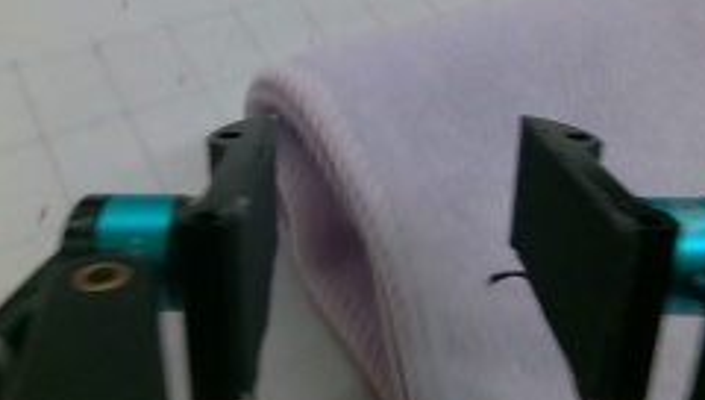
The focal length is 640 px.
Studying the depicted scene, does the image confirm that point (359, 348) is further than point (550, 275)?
Yes

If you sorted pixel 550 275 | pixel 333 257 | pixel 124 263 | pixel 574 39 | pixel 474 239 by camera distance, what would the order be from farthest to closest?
1. pixel 574 39
2. pixel 474 239
3. pixel 333 257
4. pixel 550 275
5. pixel 124 263

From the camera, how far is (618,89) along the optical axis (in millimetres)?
186

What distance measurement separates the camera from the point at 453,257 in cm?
13.6

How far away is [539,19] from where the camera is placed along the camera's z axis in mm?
186

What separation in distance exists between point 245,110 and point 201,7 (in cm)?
4.3

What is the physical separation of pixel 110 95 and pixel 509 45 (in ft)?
0.355

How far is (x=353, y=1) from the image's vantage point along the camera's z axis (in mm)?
190

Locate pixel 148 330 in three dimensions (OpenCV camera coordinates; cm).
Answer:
(-1.8, 1.2, 5.8)

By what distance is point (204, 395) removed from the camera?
7.8 centimetres

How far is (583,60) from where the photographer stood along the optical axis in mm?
186

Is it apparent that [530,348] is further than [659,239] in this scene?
Yes

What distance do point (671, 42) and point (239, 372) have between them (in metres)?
0.184

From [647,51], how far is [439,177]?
9.2 centimetres

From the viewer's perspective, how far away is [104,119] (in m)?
0.149

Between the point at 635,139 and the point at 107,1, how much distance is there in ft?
0.500

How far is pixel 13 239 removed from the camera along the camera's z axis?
0.129 m

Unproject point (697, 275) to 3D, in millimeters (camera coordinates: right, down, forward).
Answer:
(40, 9, 77)

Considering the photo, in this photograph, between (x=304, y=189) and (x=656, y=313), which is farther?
(x=304, y=189)

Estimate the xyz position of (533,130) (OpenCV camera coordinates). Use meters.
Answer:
(0.028, -0.011, 0.101)

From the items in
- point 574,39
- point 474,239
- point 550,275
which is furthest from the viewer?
point 574,39

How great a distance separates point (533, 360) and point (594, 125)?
0.084 m

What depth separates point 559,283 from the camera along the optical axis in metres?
0.091
